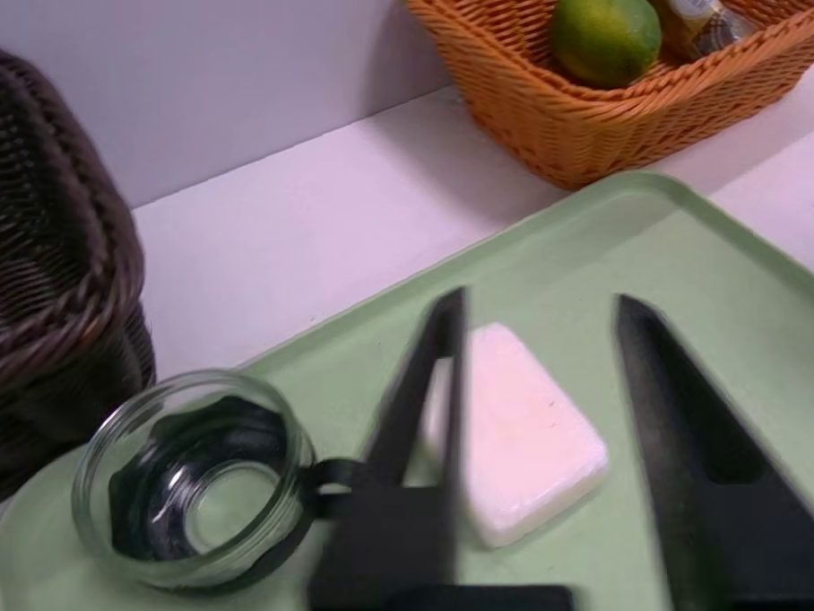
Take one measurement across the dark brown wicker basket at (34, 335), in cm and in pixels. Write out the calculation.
Actual size: about 17.0 cm
Edge pixels: (37, 73), (37, 468)
Apparent size = 468 - 73 = 395 px
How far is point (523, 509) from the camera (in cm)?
21.4
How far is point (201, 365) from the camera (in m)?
0.289
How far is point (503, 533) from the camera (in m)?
0.214
